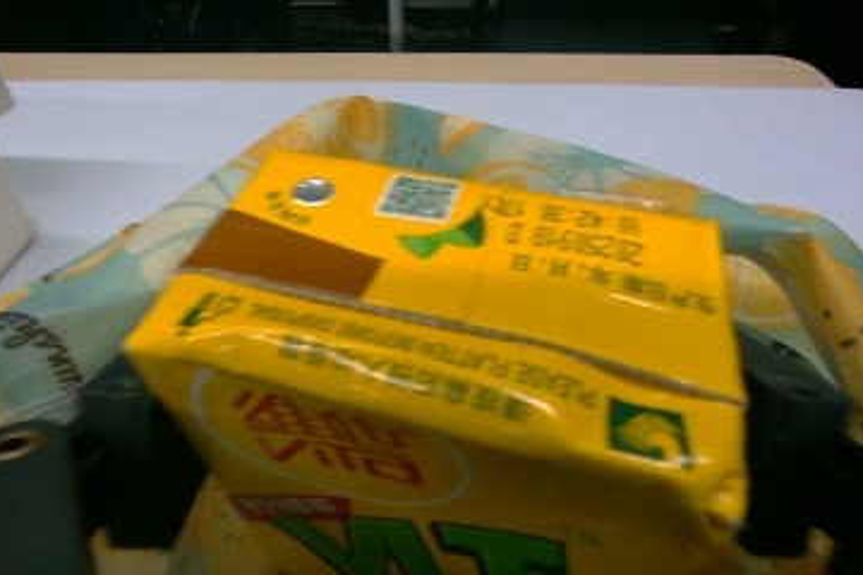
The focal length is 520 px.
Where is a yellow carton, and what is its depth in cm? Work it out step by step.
Position in the image: (430, 348)
Opposite edges: (137, 364), (737, 364)
Apparent span = 737 - 137 = 600 px
Physical span ≈ 6.8 cm
Depth = focal length * physical span / apparent span = 520 * 6.8 / 600 = 5.9 cm
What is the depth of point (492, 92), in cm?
31.2
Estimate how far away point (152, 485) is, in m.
0.067
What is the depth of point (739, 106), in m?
0.290
